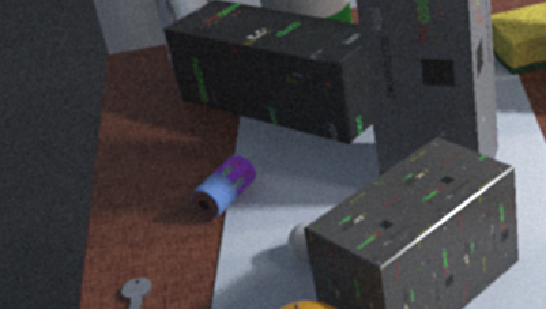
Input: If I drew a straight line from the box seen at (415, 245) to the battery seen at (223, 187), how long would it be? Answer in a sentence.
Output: The real-world distance between the box seen at (415, 245) and the battery seen at (223, 187) is approximately 22 centimeters.
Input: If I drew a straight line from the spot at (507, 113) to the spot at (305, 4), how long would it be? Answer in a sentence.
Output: The real-world distance between the spot at (507, 113) and the spot at (305, 4) is approximately 23 centimeters.
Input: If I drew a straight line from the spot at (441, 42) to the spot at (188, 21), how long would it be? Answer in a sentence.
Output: The real-world distance between the spot at (441, 42) and the spot at (188, 21) is approximately 31 centimeters.
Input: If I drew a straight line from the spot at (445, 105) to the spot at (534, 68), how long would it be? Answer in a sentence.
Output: The real-world distance between the spot at (445, 105) and the spot at (534, 68) is approximately 22 centimeters.
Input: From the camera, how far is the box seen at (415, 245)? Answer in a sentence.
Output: The box seen at (415, 245) sits 51 centimeters from the camera.
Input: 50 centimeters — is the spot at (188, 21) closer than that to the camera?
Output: No
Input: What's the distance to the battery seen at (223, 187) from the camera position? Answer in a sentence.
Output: The battery seen at (223, 187) lies at roughly 69 centimeters from the camera.
